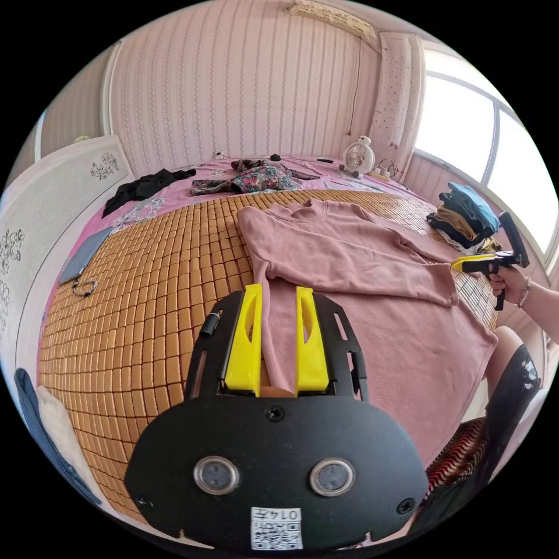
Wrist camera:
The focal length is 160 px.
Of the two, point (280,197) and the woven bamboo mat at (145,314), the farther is point (280,197).
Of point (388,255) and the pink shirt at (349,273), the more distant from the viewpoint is point (388,255).
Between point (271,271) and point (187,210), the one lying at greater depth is point (187,210).
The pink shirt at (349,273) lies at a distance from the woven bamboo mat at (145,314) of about 40 centimeters.
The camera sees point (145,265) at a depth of 31 centimeters.
